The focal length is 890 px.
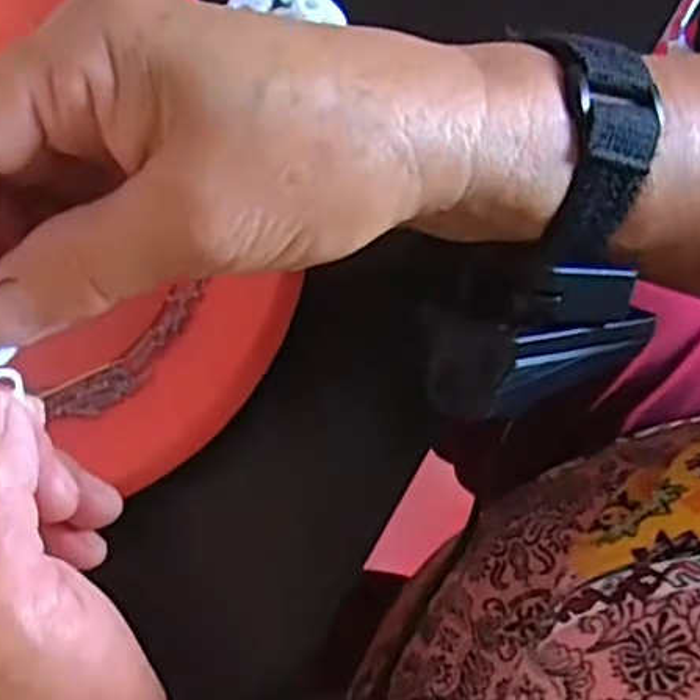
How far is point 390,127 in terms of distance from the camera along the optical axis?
19.1 cm

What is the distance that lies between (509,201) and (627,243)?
44 mm

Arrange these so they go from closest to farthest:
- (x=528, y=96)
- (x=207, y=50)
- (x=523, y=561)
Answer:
(x=207, y=50), (x=528, y=96), (x=523, y=561)

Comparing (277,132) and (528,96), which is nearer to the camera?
(277,132)

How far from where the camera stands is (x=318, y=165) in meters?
0.19

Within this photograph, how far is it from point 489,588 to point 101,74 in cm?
21.1

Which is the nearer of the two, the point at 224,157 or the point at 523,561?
the point at 224,157

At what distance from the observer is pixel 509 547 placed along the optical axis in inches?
12.48

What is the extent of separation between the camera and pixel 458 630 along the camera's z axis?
0.986 ft

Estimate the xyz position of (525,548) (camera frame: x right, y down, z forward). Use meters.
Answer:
(0.060, 0.068, 0.311)

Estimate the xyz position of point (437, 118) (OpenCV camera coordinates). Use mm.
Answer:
(19, -51, 196)

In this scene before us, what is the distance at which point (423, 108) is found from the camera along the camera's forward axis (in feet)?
0.64

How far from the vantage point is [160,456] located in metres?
0.28

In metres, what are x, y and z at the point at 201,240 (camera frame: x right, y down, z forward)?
(-0.031, -0.023, 0.186)

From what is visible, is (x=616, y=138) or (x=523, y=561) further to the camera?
(x=523, y=561)

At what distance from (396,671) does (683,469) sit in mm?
139

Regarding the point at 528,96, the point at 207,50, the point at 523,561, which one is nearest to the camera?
the point at 207,50

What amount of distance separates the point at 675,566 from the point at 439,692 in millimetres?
105

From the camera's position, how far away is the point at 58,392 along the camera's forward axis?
0.30 m

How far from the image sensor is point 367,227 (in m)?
0.20

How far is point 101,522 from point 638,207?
0.17 meters

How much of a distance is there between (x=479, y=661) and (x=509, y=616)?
18mm

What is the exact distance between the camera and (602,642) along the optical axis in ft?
0.70
